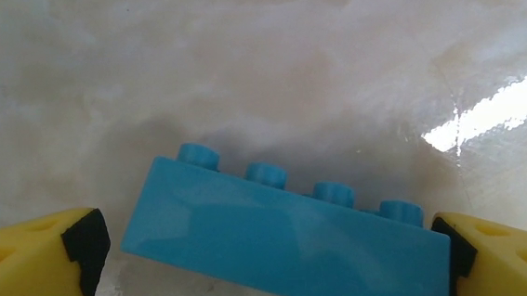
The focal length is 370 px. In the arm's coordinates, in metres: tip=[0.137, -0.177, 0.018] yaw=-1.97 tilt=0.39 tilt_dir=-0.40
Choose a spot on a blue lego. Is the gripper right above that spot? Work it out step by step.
Blue lego: at (310, 250)
Spot straight below the gripper: (265, 229)
Offset right in the picture ≈ 0.009 m
Offset up in the picture ≈ 0.005 m (measured parallel to the ground, though from here the point appears below the landing spot)
Picture right, in the arm's axes = (cos(yaw), sin(yaw)) = (cos(-1.97), sin(-1.97)) = (-0.389, -0.921)
Picture up, in the arm's axes = (-sin(yaw), cos(yaw)) = (0.921, -0.389)
Move = offset right × picture right + offset up × picture up = 0.009 × (-0.389, -0.921) + 0.005 × (0.921, -0.389) = (0.001, -0.010) m
New position = tip + move = (0.137, -0.177) + (0.001, -0.010) = (0.138, -0.187) m
Length of the move = √(0.001² + (-0.010)²) = 0.010 m
Lined up (within 0.02 m)? 0.010 < 0.02, so yes
